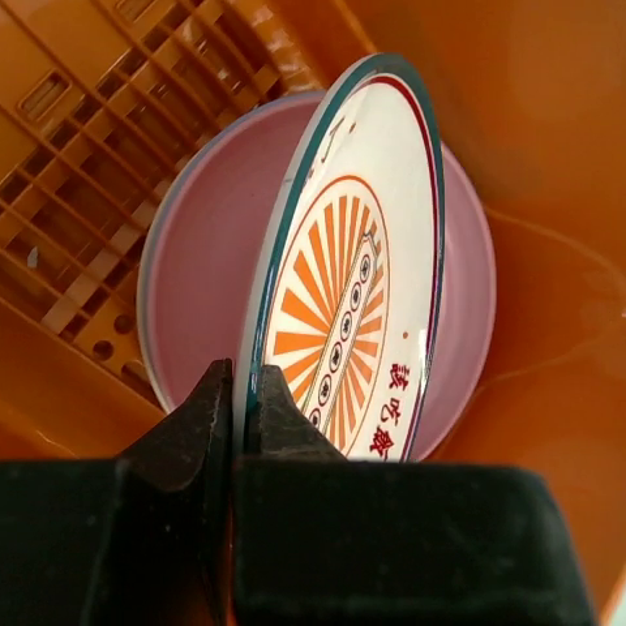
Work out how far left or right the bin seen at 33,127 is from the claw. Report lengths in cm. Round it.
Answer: left by 10cm
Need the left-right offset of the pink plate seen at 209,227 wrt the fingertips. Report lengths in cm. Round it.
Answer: left by 2cm
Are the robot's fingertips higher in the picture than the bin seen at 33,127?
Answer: no
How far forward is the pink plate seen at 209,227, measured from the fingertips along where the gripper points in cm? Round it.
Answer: 7cm
